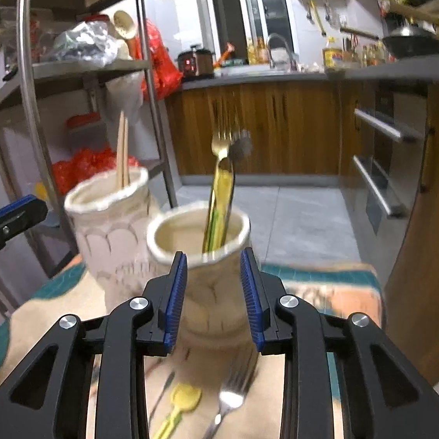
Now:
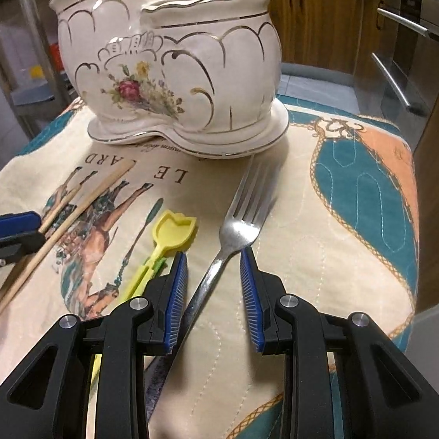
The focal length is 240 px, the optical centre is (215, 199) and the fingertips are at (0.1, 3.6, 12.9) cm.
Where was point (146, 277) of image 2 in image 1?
[168, 428]
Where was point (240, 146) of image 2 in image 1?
[229, 341]
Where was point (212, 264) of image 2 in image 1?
[214, 417]
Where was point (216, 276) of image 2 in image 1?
[218, 424]
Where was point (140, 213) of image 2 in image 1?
[158, 382]
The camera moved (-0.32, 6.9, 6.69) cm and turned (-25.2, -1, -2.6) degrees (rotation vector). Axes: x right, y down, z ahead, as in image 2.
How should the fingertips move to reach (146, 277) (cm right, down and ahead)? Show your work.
Match in image 1: (168, 428)
Lens distortion: too large to triangulate
Depth by eye ≈ 12.1 cm
Right of the camera ≈ -3.7 cm
Down from the camera ≈ 4.2 cm
From the fingertips = (right, down, depth) - fingertips = (-3.7, 4.2, 12.1) - (0.1, 3.6, 12.9) = (-3.8, 0.6, -0.8) cm
Is that point where the fingertips would close? maybe
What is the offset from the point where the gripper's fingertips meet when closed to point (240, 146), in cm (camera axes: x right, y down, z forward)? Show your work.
Match in image 1: (229, 341)
Lens distortion: too large to triangulate
Depth by eye ≈ 15.5 cm
Right of the camera = (x - centre x) × depth / focal length = (240 - 215) × 15.5 / 240 = 1.6 cm
Down from the camera = (y - centre y) × depth / focal length = (146 - 199) × 15.5 / 240 = -3.4 cm
From the fingertips = (right, down, depth) - fingertips = (1.6, -3.4, 15.5) - (0.1, 3.6, 12.9) = (1.5, -7.0, 2.6) cm
Is that point where the fingertips would close? no
